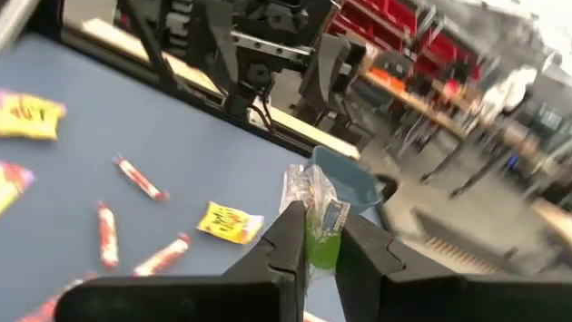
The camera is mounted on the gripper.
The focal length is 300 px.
The distance from the camera to the spot at <64, 206> is 0.312 m.
In the comparison between the spot at <5, 252> and the spot at <507, 141>, the closer to the camera is the spot at <5, 252>.
Given the spot at <355, 274> and the spot at <187, 199>, the farther one from the lens is the spot at <187, 199>.
Comparing the spot at <55, 57> and the spot at <430, 124>, the more distant object is the spot at <430, 124>.
A straight line from the spot at <5, 252> to the spot at <430, 124> would be 4.113 m long.
The vector from the spot at <55, 57> to the spot at <355, 274> has a length of 0.614 m.
The spot at <507, 141> lies at a distance from the spot at <64, 206> of about 4.221 m.
